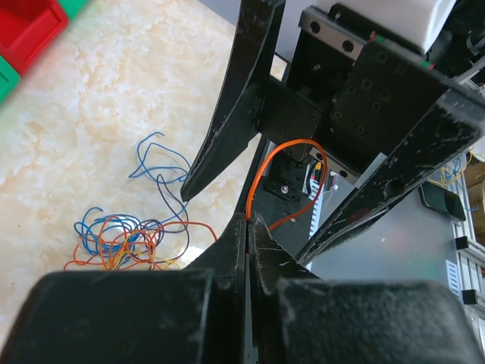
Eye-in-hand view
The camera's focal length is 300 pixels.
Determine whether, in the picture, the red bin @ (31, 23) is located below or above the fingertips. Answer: above
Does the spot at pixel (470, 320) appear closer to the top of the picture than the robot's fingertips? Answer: no
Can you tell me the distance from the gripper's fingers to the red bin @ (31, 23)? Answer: roughly 40.8 centimeters
